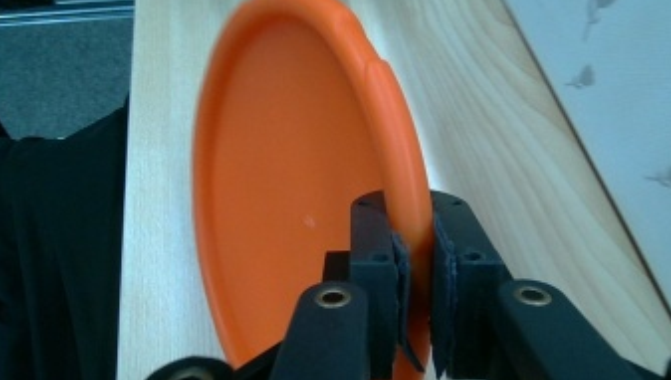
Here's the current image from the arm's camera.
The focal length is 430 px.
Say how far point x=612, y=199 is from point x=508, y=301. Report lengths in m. approximately 0.205 m
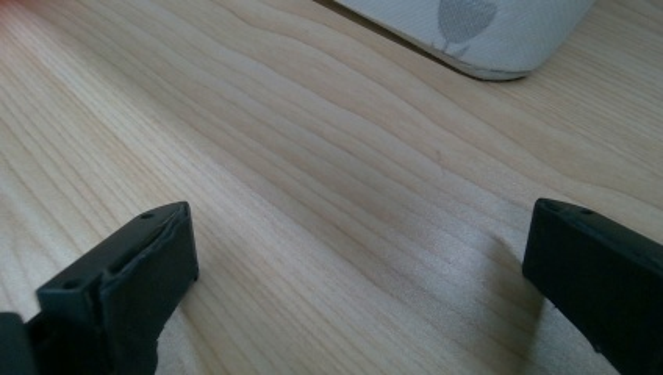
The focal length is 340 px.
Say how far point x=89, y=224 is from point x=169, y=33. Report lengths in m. approximately 0.084 m
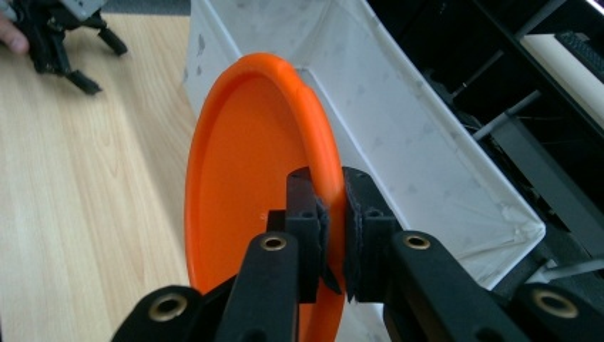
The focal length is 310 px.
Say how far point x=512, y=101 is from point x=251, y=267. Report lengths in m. approximately 2.117 m
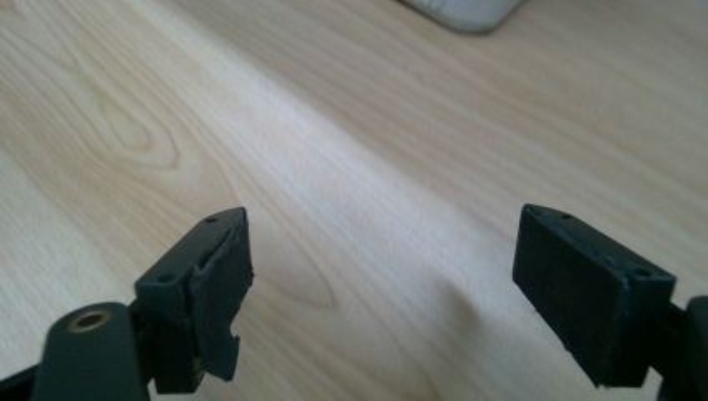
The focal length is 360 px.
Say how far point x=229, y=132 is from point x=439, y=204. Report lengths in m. approximately 0.084 m
